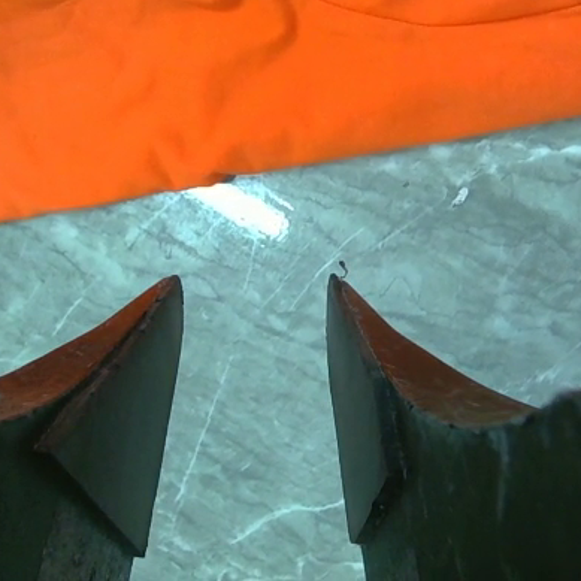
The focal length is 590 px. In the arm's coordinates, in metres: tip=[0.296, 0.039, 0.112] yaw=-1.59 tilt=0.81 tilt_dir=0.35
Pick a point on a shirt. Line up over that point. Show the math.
Shirt: pixel (232, 29)
Where the gripper would land: (350, 233)
Error right in the picture ≈ -0.045 m
Error up in the picture ≈ 0.082 m
Picture right, in the arm's axes = (cos(yaw), sin(yaw)) = (cos(-1.59), sin(-1.59)) = (-0.019, -1.000)
Picture up, in the arm's axes = (-sin(yaw), cos(yaw)) = (1.000, -0.019)
Move = error right × picture right + error up × picture up = -0.045 × (-0.019, -1.000) + 0.082 × (1.000, -0.019) = (0.083, 0.043) m
New position = tip + move = (0.296, 0.039) + (0.083, 0.043) = (0.379, 0.082) m
Length of the move = √(0.083² + 0.043²) = 0.093 m
Already lined up (within 0.02 m)? 0.093 ≥ 0.02, so no
